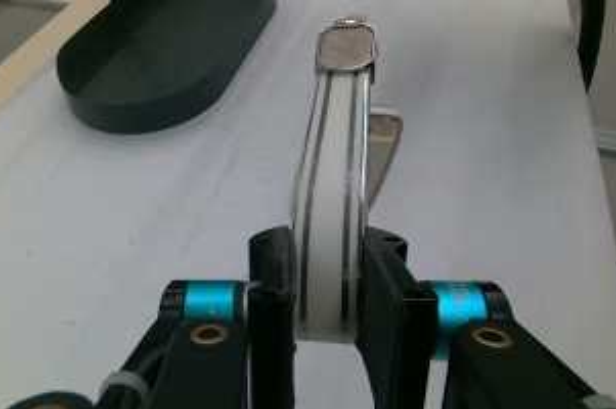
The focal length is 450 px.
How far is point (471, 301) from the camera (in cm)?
7.3
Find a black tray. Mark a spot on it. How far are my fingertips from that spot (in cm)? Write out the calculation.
Where the fingertips would meet: pixel (318, 274), depth ≈ 11.4 cm
Black tray: pixel (152, 58), depth ≈ 43.5 cm
Ahead = object depth − fingertip depth = 43.5 − 11.4 = 32.1 cm
Right of the fingertips ≈ -13.6 cm
Down from the fingertips ≈ -19.2 cm
Straight-line distance = √(ahead² + right² + down²) = √(32.1² + (-13.6)² + (-19.2)²) = 39.8 cm
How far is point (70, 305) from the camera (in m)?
0.274
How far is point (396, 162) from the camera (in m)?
0.329
